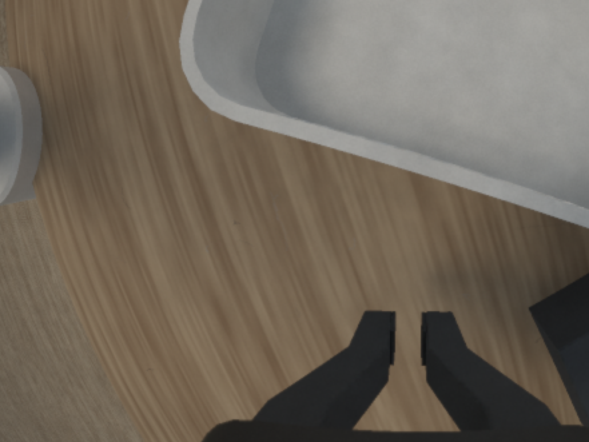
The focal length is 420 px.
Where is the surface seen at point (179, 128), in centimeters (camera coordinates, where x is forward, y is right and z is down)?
(20.6, -5.9, -4.5)

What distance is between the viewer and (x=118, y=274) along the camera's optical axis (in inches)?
9.13

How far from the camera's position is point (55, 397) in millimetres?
1601

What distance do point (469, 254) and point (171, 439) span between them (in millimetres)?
219

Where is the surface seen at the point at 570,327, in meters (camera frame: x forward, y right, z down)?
(0.138, 0.108, 0.044)

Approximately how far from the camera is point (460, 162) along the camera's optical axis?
0.171 metres

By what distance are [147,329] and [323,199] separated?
0.130 meters

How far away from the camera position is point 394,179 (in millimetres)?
183

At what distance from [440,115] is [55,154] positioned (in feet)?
0.718

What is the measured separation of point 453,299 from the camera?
185mm

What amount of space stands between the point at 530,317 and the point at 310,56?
161 millimetres

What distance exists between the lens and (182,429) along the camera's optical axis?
24.3cm

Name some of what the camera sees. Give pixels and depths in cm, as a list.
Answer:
- bin (509, 44): 15.6 cm

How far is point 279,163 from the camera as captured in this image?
0.640 feet

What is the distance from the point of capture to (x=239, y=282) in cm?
21.1
